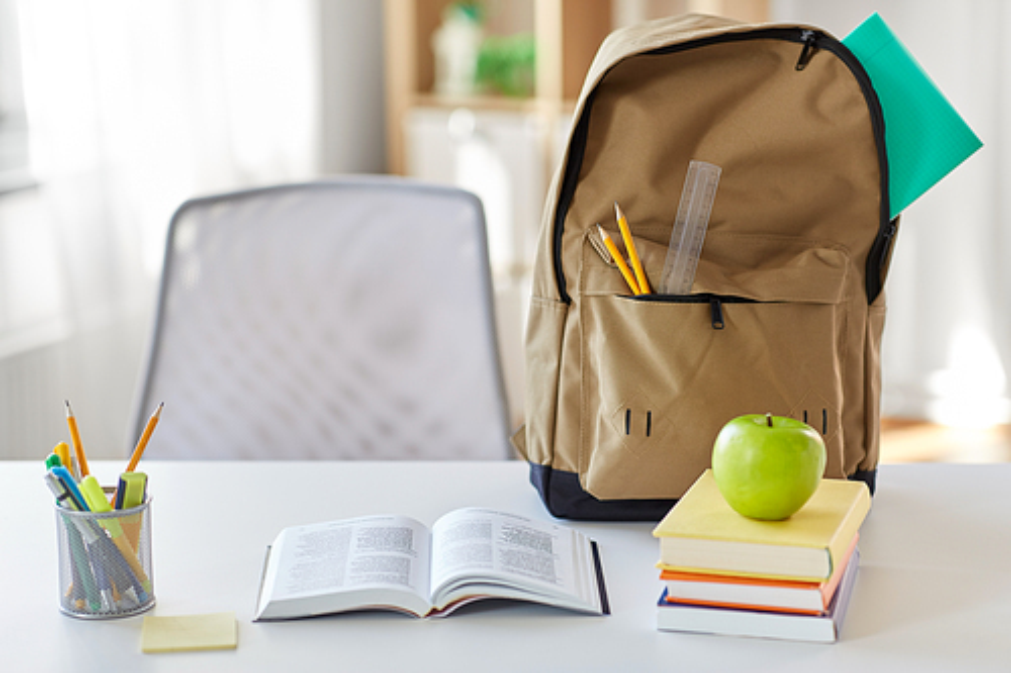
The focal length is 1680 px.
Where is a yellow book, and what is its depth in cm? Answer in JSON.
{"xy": [763, 540], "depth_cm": 117.6}
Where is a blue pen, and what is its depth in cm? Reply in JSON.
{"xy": [75, 546], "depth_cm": 121.4}
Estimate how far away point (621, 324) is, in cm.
139.0
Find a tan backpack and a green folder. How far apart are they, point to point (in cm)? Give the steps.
Tan backpack: at (745, 279), depth ≈ 138.7 cm
Green folder: at (910, 114), depth ≈ 137.7 cm
Difference in the image plane ≈ 19.1 cm
Depth difference = 138.7 − 137.7 = 1.0 cm
Distance = √(difference in the image plane² + depth difference²) = √(19.1² + 1.0²) = 19.1 cm
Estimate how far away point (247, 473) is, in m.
1.539
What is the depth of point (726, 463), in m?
1.220
